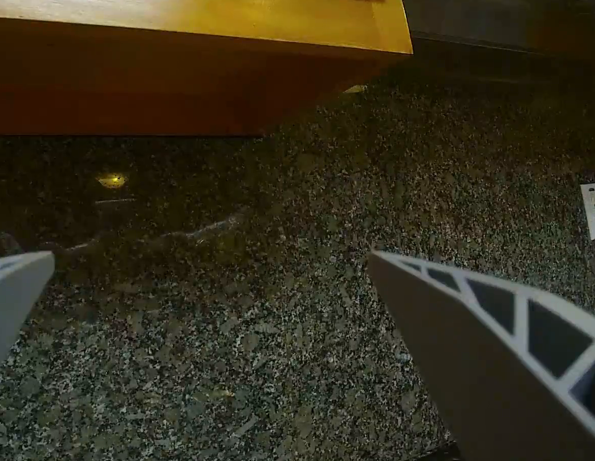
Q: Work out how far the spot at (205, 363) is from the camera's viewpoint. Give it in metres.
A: 0.586 m
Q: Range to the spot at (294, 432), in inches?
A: 25.2 in
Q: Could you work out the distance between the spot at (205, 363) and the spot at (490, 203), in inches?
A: 21.8 in
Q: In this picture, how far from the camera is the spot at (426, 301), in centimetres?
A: 9.7 cm
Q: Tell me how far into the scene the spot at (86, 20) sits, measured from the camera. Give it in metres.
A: 0.270 m
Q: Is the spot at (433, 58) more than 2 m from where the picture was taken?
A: nope
